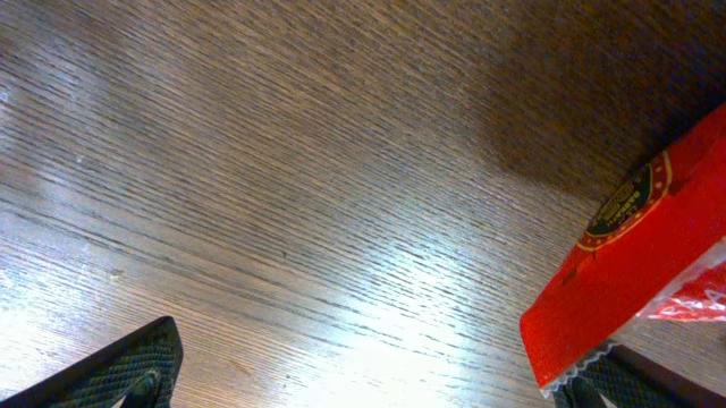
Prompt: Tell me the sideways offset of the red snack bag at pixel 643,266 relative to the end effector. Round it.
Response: It comes to 6 centimetres to the right.

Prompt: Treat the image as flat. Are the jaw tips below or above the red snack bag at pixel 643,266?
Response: In the image, the jaw tips are below the red snack bag at pixel 643,266.

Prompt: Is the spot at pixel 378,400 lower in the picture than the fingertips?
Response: Yes.

